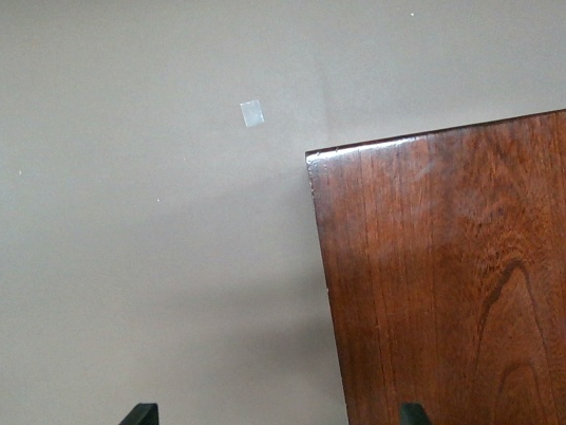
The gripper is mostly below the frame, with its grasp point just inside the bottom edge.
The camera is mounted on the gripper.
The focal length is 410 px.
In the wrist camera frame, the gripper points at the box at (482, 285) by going up.
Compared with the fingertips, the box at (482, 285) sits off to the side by 155mm to the right.
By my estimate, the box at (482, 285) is 334mm from the camera.
